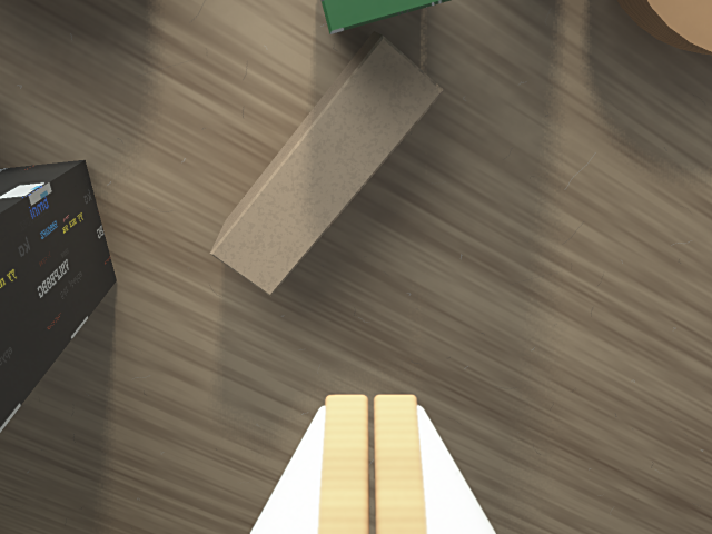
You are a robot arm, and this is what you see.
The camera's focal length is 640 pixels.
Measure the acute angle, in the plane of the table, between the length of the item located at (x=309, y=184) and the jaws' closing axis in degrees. 49 deg
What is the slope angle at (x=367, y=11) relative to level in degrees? 0 deg
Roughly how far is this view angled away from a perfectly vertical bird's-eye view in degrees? 22 deg
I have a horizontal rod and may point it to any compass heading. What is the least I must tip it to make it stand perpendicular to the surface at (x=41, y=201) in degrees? 0 deg
